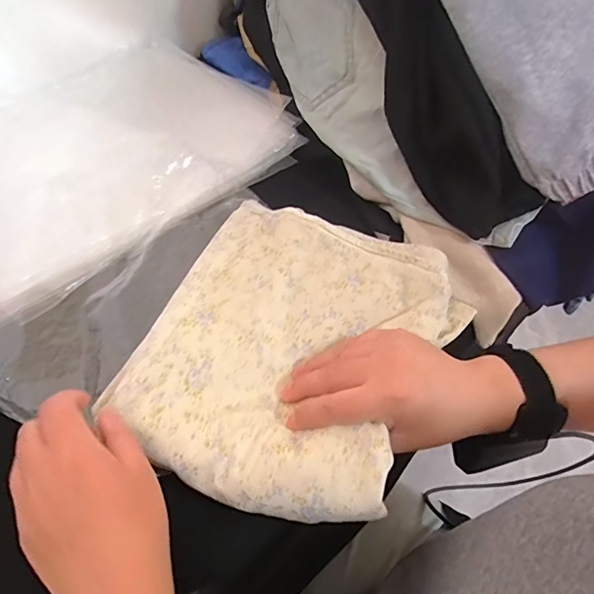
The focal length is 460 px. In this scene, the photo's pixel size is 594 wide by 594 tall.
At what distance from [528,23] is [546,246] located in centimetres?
20.3

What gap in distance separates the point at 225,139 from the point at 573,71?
1.204 ft

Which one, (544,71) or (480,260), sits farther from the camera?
(480,260)

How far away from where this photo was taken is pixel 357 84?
527 mm

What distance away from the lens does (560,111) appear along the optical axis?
400 millimetres

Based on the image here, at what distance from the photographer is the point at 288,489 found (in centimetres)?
29.2

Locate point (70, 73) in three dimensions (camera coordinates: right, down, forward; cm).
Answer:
(-32.2, -31.9, 65.5)

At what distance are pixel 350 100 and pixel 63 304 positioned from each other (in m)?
0.374

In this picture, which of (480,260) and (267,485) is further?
(480,260)

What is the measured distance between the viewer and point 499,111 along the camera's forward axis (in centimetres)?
41.2

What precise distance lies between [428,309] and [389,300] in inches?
1.28

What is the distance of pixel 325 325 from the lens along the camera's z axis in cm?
38.0

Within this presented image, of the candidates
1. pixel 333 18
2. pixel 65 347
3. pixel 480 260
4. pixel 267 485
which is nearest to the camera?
pixel 267 485

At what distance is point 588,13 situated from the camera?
0.384 meters

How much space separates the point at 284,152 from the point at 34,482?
0.443m

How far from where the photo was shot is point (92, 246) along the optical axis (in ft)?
1.441

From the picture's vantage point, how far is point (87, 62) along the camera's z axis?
2.162ft

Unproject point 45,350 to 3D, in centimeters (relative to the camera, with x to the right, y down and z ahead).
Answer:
(-20.8, 4.4, 38.1)

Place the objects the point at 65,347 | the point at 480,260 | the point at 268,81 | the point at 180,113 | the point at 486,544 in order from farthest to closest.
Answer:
the point at 268,81 → the point at 180,113 → the point at 480,260 → the point at 65,347 → the point at 486,544

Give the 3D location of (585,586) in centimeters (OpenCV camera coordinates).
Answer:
(11.5, 11.5, 18.3)

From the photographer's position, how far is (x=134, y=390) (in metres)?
0.332

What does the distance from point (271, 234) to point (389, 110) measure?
0.189 meters

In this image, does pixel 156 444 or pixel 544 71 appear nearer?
pixel 156 444
